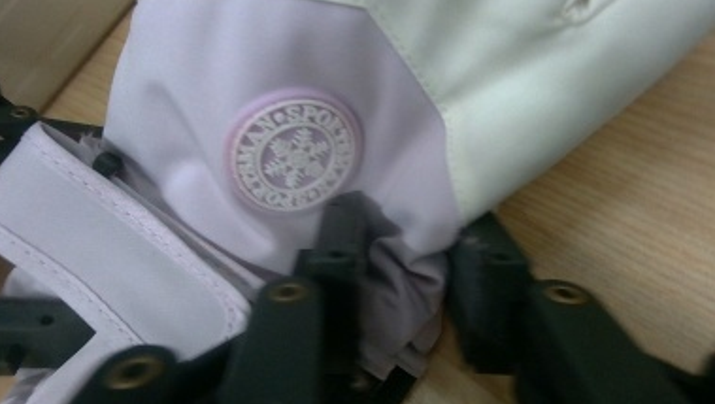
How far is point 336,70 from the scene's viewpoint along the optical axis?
8.8cm

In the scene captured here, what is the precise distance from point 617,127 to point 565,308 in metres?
0.071

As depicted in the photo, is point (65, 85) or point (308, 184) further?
point (65, 85)

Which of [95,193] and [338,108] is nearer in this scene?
[338,108]

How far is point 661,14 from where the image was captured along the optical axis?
7.8 cm

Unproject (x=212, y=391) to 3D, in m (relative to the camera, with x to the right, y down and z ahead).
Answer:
(-0.023, 0.030, 0.065)

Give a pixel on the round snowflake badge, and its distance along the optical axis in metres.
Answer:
(291, 161), 0.095 metres

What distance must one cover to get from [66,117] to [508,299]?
23.9 centimetres

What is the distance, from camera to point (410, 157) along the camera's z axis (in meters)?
0.091

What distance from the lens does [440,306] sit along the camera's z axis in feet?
0.303

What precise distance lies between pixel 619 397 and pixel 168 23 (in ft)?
0.352

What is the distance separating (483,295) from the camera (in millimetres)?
75

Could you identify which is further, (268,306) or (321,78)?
(321,78)

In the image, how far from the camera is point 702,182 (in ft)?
0.327

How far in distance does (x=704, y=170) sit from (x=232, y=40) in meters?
0.116

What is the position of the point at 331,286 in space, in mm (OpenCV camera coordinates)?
(-5, 15, 74)

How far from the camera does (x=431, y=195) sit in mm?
87

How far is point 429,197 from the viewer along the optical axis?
0.087m
